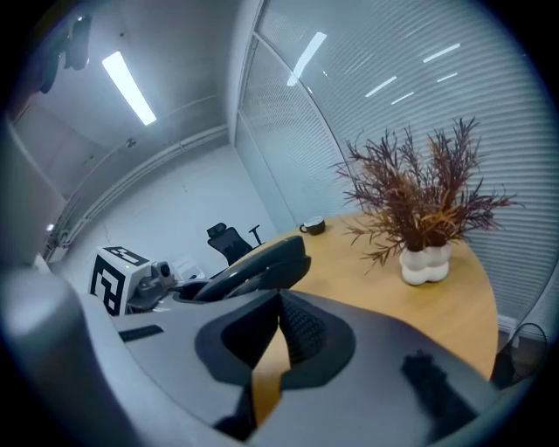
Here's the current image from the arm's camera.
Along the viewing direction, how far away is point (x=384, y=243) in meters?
Somewhere near 0.33 m.

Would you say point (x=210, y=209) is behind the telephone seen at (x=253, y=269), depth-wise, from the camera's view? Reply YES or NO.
YES

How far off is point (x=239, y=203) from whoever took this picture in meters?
Roughly 2.65 m from the viewpoint.

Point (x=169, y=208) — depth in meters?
I'd say 2.26 m.

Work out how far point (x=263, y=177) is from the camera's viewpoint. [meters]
Depth: 2.02 m.

